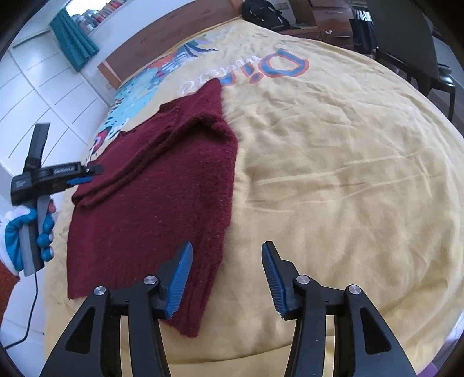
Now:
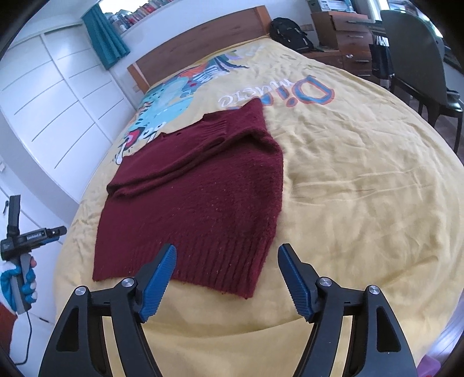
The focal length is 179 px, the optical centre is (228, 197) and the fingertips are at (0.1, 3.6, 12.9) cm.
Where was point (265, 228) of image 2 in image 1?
[206, 252]
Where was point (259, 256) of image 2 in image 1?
[200, 289]
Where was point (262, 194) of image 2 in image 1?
[207, 201]
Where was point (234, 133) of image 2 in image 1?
[182, 123]
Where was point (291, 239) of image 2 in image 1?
[244, 262]
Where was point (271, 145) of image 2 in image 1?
[223, 132]
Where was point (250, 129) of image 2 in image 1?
[199, 115]
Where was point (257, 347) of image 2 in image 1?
out of view
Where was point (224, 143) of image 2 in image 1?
[170, 136]
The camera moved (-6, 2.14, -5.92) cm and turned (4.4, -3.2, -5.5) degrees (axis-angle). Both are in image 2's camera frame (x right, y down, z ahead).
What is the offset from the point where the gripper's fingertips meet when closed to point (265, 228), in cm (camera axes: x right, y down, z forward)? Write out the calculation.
Match in image 1: (206, 252)
Lens distortion: small
Without the rotation = (206, 252) rotated by (-4.4, 3.2, 5.5) degrees = (210, 265)
Shift in x = 210 − 265 = -55 px
Pixels from centre = 210 − 228 = -18 px
Depth = (focal length × move right − pixels from centre × move ahead) / shift = (179 × (-6) − (-18) × (-5.92)) / (-55) = (-1074 − 106.56) / (-55) = -1180.56 / (-55) = 21.5 cm
Right of the camera = (x − centre x) × depth / focal length = (265 − 228) × 21.5 / 179 = 4.4 cm
Down from the camera = (y − centre y) × depth / focal length = (228 − 197) × 21.5 / 179 = 3.7 cm
From the fingertips = (right, down, depth) − fingertips = (4.4, 3.7, 21.5) − (0.1, 3.6, 12.9) = (4.3, 0.1, 8.6) cm
Would the fingertips close on that exact spot? no
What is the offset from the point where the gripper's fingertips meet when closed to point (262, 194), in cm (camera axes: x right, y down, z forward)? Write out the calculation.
Match in image 1: (207, 201)
Lens distortion: small
Without the rotation = (207, 201) rotated by (-4.4, 3.2, 5.5) degrees = (216, 213)
Shift in x = 216 − 262 = -46 px
Pixels from centre = 216 − 228 = -12 px
Depth = (focal length × move right − pixels from centre × move ahead) / shift = (179 × (-6) − (-12) × (-5.92)) / (-46) = (-1074 − 71.04) / (-46) = -1145.04 / (-46) = 24.9 cm
Right of the camera = (x − centre x) × depth / focal length = (262 − 228) × 24.9 / 179 = 4.7 cm
Down from the camera = (y − centre y) × depth / focal length = (194 − 197) × 24.9 / 179 = -0.4 cm
From the fingertips = (right, down, depth) − fingertips = (4.7, -0.4, 24.9) − (0.1, 3.6, 12.9) = (4.6, -4.0, 12.0) cm
Would the fingertips close on that exact spot? no
